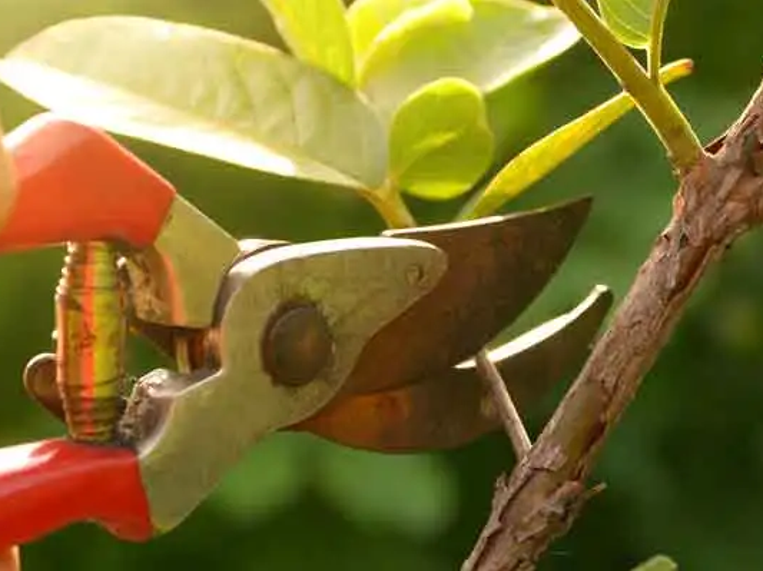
Euclidean the red plastic grip located at (79, 188)–the curved metal blade located at (464, 389) (millimetres): 82
camera range to the red plastic grip located at (79, 188) (millimetres): 407
distance camera to the pivot bolt (millimetres): 417
distance from the green leaf located at (201, 96) to the pivot bolt located at (297, 345) (millimetres): 46
the brass spring located at (90, 341) to the point at (268, 375) dist (millimetres): 26
the curved metal blade located at (464, 389) distance from viewpoint (millimetres): 459
